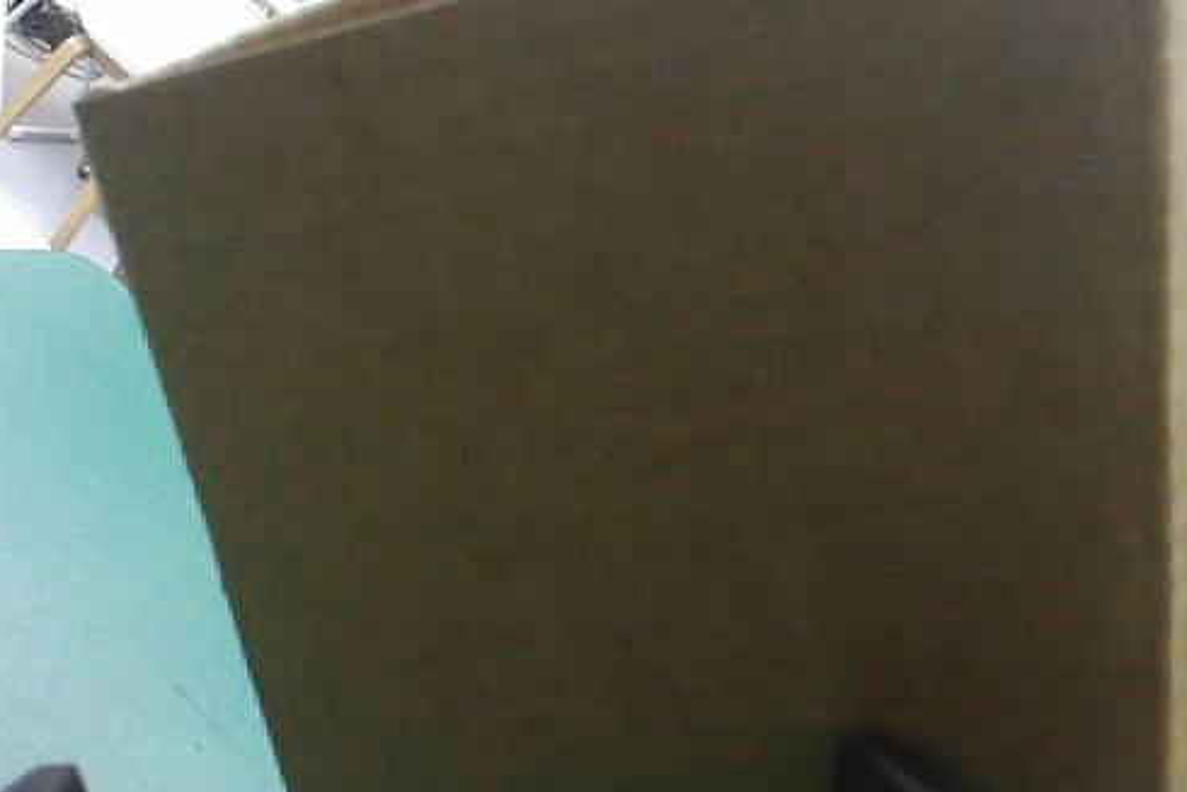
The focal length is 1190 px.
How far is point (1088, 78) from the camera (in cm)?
9.1
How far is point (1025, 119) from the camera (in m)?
0.09
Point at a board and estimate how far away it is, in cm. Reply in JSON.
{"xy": [652, 536], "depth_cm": 11.7}
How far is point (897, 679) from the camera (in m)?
0.12
